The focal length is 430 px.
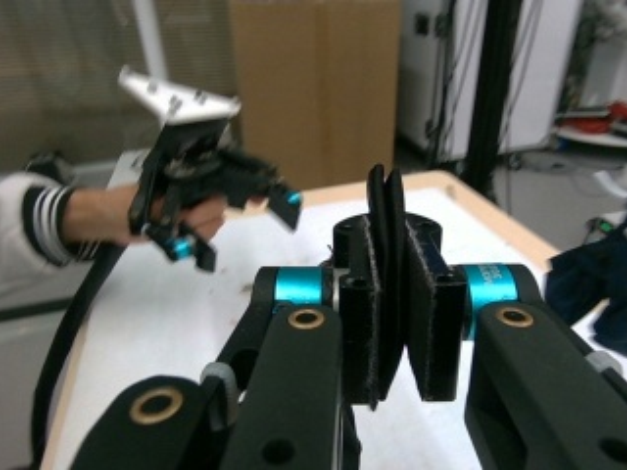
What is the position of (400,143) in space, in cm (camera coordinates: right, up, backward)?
(56.5, 58.6, -270.6)

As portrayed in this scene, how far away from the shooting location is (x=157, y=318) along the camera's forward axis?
1.540 feet

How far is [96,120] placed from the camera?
223.7 cm

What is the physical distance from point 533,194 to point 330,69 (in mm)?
1287

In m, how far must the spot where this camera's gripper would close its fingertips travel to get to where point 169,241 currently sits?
0.243

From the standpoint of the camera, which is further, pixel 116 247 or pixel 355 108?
pixel 355 108

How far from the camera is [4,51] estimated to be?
1.976 meters

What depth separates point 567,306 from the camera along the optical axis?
0.779 feet

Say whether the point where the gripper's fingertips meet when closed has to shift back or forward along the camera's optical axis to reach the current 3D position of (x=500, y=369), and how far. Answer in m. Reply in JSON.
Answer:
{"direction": "back", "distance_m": 0.050}

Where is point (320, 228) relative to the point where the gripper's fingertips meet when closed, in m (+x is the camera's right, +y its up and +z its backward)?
(-0.005, 0.018, -0.507)

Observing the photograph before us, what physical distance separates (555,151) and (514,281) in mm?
3193

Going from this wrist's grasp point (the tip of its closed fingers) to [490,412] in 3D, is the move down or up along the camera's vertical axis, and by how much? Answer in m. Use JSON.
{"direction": "down", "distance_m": 0.023}

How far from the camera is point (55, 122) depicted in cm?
217.7

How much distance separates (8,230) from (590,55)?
130.62 inches

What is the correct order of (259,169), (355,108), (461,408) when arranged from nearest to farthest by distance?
(461,408)
(259,169)
(355,108)

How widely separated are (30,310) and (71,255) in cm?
159.2

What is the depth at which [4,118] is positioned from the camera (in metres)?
2.093

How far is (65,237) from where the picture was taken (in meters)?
0.399

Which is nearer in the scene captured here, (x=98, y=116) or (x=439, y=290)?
(x=439, y=290)

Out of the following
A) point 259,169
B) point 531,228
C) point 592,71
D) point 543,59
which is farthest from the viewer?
point 592,71

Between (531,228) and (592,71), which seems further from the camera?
(592,71)

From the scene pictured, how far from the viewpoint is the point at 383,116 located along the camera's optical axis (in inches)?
85.54

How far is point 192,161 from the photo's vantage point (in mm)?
367

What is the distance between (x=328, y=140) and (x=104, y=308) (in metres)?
1.797

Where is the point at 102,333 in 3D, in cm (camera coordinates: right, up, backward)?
(-21.8, -10.3, -45.4)

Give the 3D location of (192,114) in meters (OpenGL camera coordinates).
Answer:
(-0.094, 0.095, -0.340)

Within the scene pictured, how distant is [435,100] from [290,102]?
2.643ft
